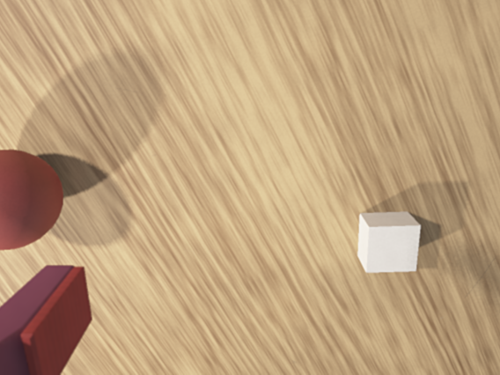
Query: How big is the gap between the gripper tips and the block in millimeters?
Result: Around 143 mm
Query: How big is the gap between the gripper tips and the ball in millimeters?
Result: Around 150 mm
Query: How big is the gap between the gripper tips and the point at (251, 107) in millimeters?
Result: Around 137 mm
